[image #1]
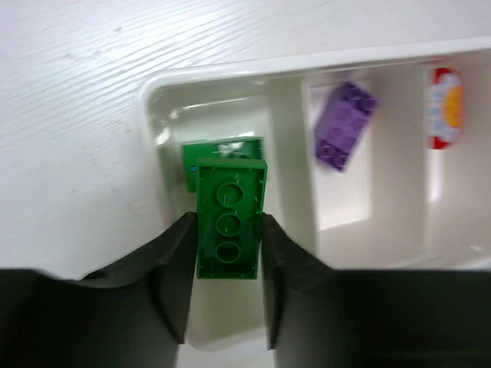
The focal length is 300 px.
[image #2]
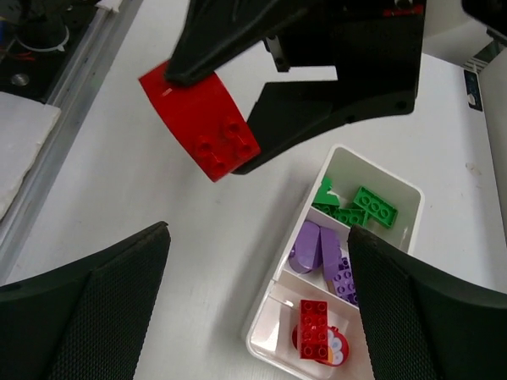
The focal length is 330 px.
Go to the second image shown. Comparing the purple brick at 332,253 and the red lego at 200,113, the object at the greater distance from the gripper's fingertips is the purple brick.
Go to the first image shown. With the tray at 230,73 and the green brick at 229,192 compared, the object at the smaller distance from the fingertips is the green brick.
